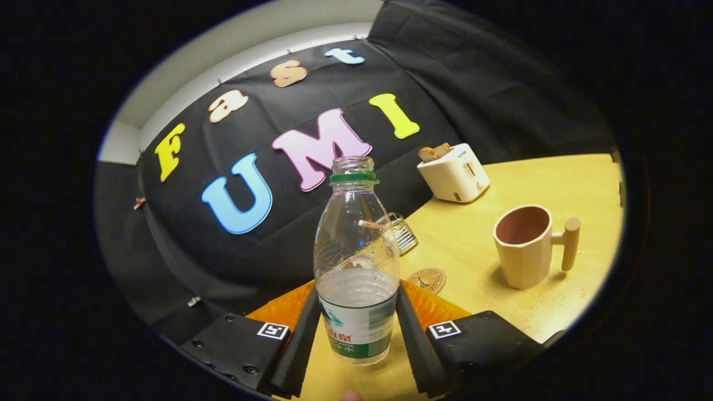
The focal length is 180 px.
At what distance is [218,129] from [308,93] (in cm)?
48.1

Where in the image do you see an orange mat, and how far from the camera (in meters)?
[284, 309], 0.090 meters

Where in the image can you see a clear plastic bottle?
[356, 262]

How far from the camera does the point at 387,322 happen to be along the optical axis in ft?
0.361

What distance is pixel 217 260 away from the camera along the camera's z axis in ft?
1.892

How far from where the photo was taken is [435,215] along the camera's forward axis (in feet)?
1.809

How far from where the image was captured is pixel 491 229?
0.331m

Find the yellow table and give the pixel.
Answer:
[557, 184]

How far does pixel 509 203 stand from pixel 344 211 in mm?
466

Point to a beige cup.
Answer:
(523, 245)

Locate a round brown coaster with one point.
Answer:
(428, 278)

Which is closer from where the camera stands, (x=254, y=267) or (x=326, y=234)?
(x=326, y=234)

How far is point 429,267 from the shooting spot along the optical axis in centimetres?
35.1

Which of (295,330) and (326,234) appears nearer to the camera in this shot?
(295,330)

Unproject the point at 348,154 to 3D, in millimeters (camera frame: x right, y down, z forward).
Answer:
(-51, -243, 695)

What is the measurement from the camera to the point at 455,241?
37.5cm

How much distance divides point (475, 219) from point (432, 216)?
0.166 meters

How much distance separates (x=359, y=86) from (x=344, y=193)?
0.940m

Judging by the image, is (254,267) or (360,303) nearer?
(360,303)

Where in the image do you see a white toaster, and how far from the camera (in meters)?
[454,172], 0.452 meters

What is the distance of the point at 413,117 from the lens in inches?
31.23

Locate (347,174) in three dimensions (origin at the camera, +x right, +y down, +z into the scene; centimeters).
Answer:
(-0.9, -2.4, 11.2)

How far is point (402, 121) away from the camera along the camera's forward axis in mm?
774
